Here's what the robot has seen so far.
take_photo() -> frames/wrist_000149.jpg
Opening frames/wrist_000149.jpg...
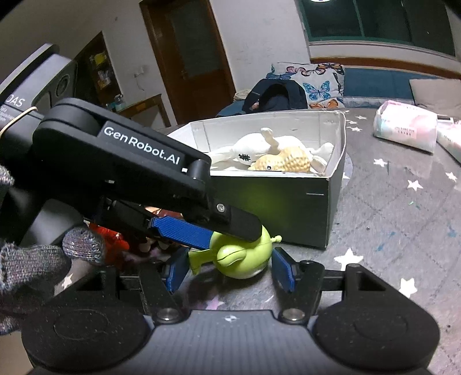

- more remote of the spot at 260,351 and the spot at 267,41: spot at 267,41
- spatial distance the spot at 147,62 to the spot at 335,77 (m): 2.1
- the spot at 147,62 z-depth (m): 2.1
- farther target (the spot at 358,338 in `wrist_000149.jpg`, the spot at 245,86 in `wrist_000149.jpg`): spot at 245,86 in `wrist_000149.jpg`
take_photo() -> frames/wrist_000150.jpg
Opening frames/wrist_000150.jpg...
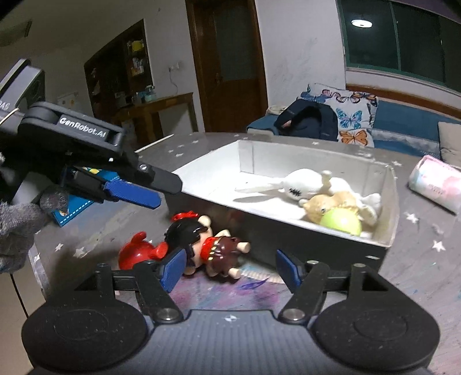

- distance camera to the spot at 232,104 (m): 2.4
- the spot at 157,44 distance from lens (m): 2.2
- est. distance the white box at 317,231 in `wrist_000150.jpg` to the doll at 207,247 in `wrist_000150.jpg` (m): 0.1
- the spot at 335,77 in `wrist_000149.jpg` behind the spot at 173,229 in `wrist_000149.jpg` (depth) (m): 1.1
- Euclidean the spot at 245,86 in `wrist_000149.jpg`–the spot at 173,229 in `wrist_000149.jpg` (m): 2.1
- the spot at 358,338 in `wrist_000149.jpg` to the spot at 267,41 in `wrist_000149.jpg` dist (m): 2.2
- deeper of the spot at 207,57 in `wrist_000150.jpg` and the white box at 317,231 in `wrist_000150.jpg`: spot at 207,57 in `wrist_000150.jpg`
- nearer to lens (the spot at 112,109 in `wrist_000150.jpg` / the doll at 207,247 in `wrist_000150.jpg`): doll at 207,247 in `wrist_000150.jpg`
